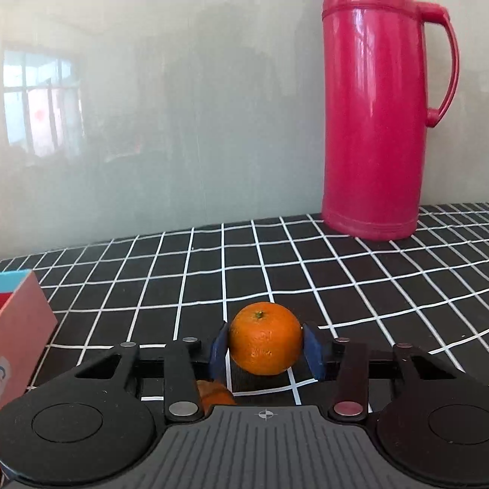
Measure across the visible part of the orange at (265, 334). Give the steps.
Real size ≈ 3.7 cm
Edge pixels: (264, 375), (267, 302)
Size in pixels = √((267 - 264)² + (375 - 302)²) = 73 px
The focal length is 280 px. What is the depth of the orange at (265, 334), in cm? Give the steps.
Depth = focal length · real size / size in pixels = 280 · 3.7 / 73 = 14.2 cm
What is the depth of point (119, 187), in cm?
35.1
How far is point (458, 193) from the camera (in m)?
0.438
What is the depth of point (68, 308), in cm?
22.2
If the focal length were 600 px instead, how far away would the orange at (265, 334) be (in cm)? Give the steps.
Depth = focal length · real size / size in pixels = 600 · 3.7 / 73 = 30.4 cm
